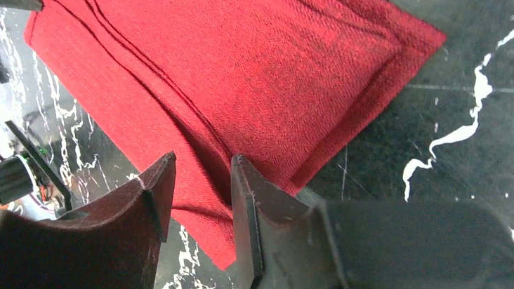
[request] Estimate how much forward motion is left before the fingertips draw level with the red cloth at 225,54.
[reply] 38mm
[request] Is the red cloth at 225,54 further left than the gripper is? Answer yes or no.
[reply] no
